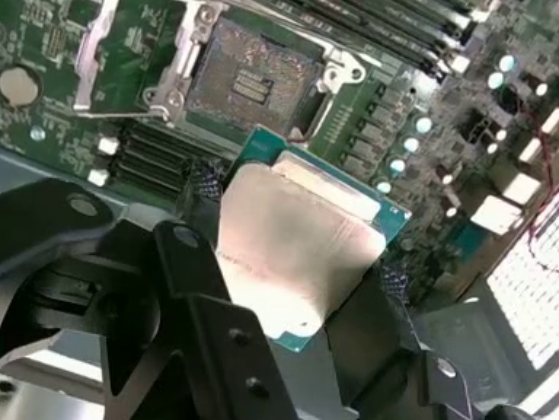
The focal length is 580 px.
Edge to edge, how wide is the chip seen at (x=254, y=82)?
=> About 5.5 cm.
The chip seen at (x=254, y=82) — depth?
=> About 30.2 cm.
